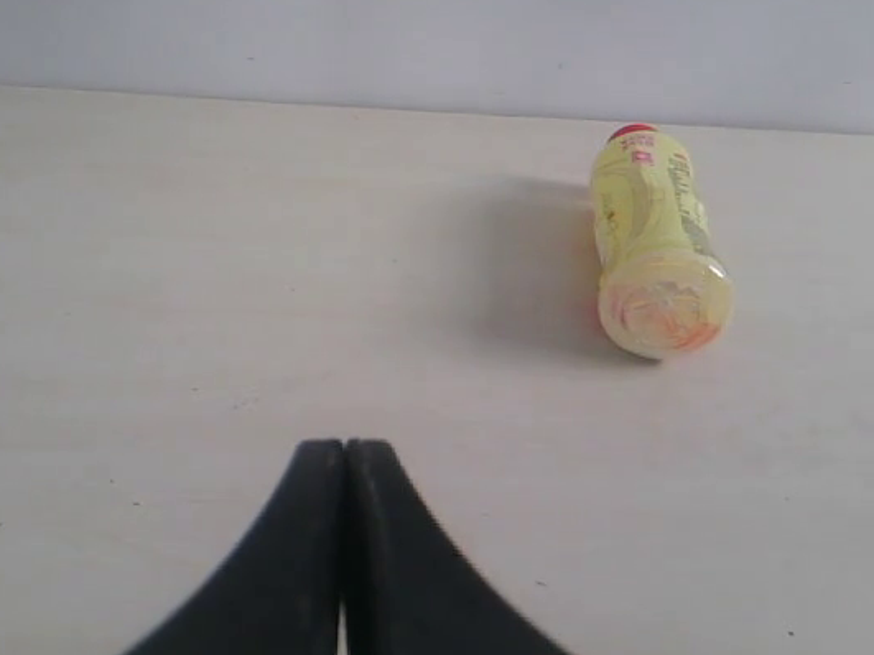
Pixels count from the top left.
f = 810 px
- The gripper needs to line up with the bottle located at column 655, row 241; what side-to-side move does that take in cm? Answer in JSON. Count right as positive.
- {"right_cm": 14.8}
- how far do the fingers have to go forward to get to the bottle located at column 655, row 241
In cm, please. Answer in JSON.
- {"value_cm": 27.2}
